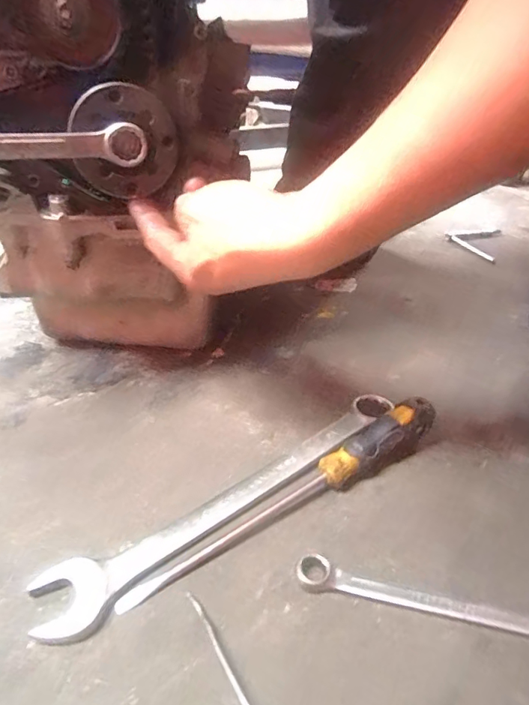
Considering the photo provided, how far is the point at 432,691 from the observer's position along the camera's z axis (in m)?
0.23

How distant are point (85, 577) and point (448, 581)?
0.21 metres

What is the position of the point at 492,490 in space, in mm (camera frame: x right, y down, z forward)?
(162, 98, 335)

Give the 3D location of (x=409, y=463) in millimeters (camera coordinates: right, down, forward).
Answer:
(108, 83, 354)

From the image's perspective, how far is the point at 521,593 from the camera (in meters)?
0.27

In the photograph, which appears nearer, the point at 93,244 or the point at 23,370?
the point at 93,244

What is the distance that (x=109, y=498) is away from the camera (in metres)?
0.33

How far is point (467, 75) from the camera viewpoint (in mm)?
197

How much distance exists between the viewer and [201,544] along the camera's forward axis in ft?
0.98

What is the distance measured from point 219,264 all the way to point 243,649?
0.21 meters

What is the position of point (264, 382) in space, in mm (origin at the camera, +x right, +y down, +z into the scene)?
(1, 28, 453)

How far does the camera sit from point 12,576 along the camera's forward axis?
0.29 meters

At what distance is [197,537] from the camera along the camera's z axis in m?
0.30

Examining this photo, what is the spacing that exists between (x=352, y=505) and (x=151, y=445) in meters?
0.16

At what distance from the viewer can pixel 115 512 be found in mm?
324

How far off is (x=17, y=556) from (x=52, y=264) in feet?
0.75

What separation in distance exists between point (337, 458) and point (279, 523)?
0.195 feet

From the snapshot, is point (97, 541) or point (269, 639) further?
point (97, 541)

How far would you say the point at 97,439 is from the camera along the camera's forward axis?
0.38 meters

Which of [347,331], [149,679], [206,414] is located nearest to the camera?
[149,679]

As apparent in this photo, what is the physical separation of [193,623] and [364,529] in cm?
11.9

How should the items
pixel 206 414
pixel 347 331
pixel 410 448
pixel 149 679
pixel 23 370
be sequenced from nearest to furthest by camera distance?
pixel 149 679 < pixel 410 448 < pixel 206 414 < pixel 23 370 < pixel 347 331
